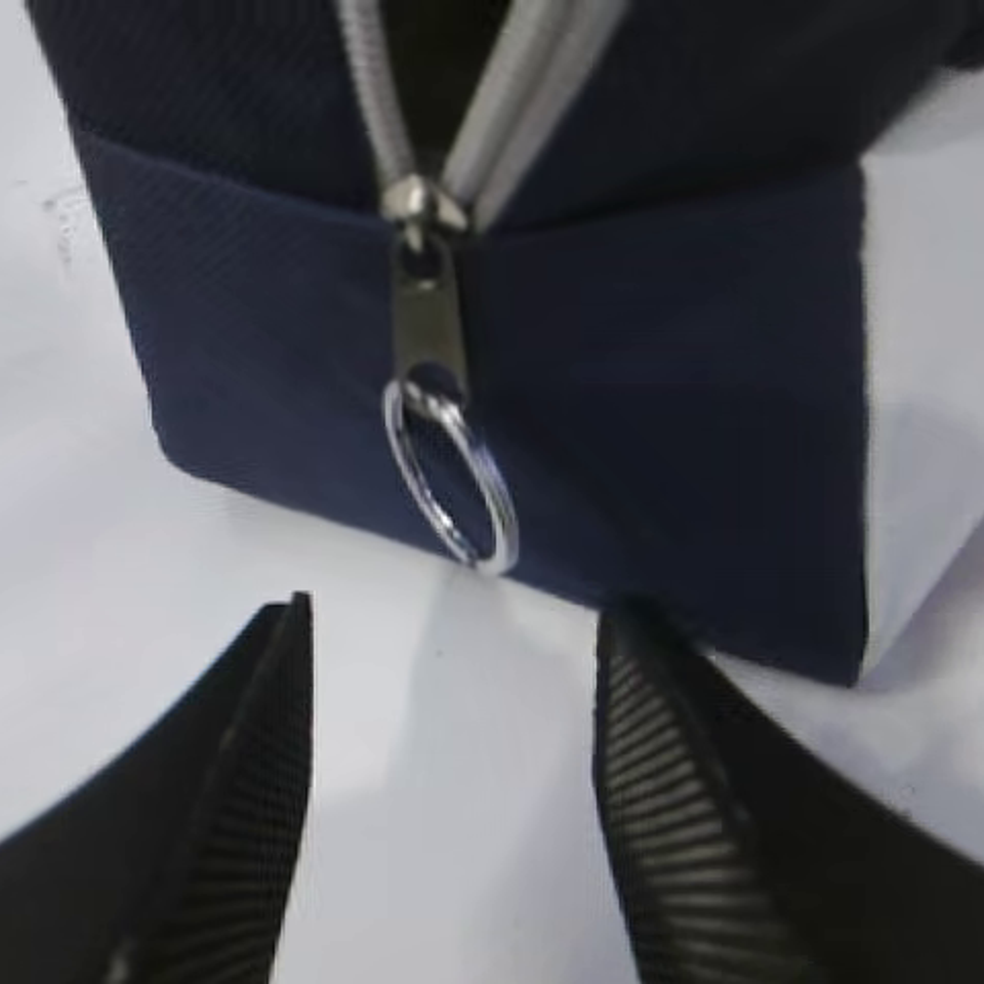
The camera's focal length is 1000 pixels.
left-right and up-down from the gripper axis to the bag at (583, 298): 2cm right, 4cm up.
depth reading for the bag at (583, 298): 12cm.
